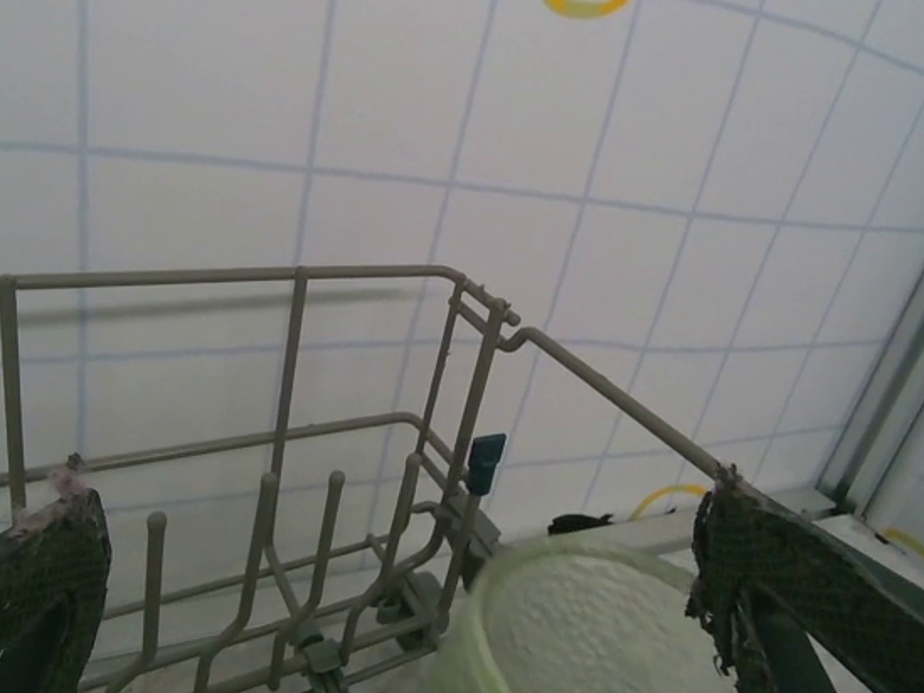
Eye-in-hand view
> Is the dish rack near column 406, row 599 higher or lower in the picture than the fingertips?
lower
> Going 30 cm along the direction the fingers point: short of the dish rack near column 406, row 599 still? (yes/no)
no
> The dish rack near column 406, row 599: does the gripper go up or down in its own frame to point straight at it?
down
